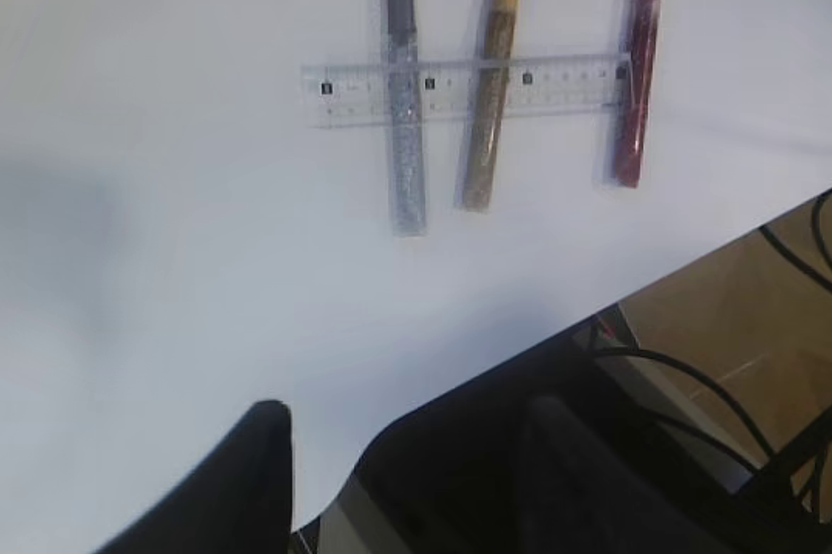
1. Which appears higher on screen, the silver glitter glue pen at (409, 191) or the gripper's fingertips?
the silver glitter glue pen at (409, 191)
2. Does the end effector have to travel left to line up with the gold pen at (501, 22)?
no
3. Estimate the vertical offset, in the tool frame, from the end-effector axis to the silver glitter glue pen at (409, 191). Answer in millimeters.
down: 31 mm
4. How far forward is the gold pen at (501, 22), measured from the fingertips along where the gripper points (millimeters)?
288 mm
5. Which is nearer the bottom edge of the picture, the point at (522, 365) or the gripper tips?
the gripper tips
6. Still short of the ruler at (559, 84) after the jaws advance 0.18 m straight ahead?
yes
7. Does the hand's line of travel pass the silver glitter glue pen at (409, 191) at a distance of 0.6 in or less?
no
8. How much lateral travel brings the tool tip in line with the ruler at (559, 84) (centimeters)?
right: 8.0 cm
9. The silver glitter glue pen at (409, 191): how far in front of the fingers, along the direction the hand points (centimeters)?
25.3 cm
